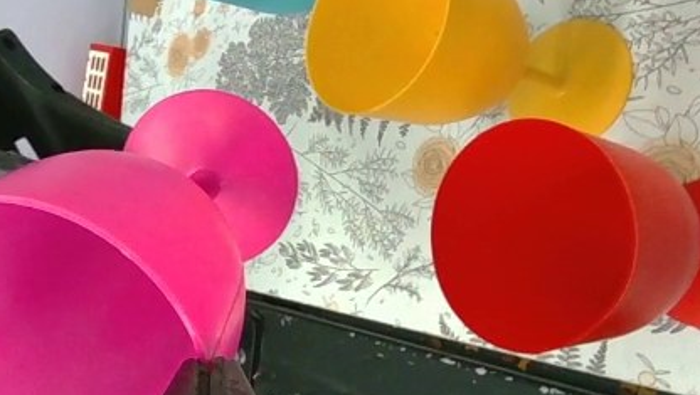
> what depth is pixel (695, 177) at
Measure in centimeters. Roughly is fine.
41 cm
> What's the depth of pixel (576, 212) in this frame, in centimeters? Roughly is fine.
28 cm
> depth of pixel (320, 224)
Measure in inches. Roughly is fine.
23 in
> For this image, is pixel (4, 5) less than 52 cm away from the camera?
nope
